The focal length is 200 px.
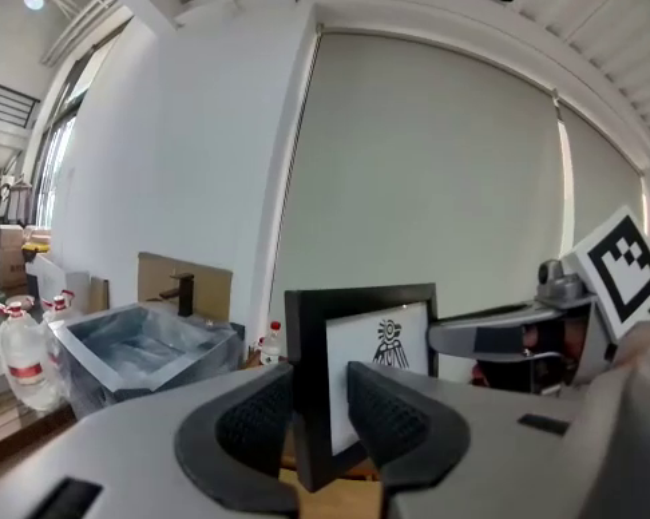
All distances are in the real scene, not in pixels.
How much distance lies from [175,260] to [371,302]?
1.04 meters

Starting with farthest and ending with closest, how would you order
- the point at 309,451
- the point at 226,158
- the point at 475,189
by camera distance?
1. the point at 475,189
2. the point at 226,158
3. the point at 309,451

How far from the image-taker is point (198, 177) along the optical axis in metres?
0.82

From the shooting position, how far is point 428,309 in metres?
0.15

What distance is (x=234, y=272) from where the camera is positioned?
31.56 inches

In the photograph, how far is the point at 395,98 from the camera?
92.0 centimetres

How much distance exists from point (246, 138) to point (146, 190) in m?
0.66

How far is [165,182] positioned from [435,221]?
139.5 centimetres

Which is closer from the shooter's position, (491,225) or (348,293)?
(348,293)

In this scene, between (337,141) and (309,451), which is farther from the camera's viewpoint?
(337,141)

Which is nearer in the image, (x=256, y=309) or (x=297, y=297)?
(x=297, y=297)

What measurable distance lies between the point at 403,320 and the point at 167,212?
3.732ft

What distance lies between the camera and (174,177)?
0.84 m

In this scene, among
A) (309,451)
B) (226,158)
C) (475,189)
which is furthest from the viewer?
(475,189)

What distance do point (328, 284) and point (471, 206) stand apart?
855 millimetres

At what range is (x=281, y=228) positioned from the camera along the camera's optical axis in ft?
3.25

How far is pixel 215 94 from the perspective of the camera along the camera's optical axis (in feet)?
2.64

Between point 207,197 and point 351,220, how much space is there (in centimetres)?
67.5

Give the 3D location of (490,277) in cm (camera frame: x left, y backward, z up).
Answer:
(-89.8, -92.4, -9.4)

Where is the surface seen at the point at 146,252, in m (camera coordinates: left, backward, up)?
(0.955, -0.871, 0.045)

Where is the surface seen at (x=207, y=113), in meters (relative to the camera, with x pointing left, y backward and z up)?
(0.588, -0.809, 0.749)

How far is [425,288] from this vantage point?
0.15 meters

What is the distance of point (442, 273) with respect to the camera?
946 mm
